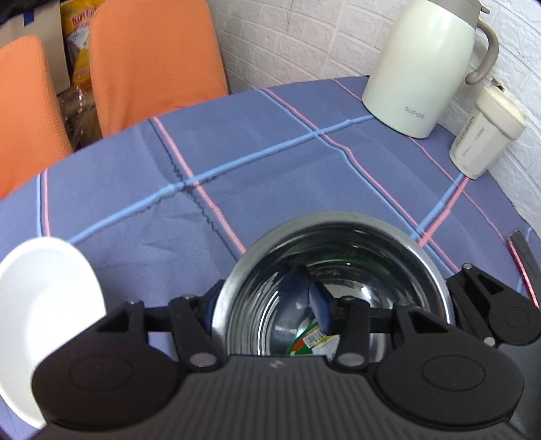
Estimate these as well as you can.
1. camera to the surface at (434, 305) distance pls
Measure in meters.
~0.129 meters
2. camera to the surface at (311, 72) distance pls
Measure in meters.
~0.549 meters
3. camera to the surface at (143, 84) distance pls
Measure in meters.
~0.506 meters
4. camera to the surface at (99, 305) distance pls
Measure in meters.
~0.097 meters
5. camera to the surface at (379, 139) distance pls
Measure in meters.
~0.298 meters
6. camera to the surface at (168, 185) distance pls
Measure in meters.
~0.197 meters
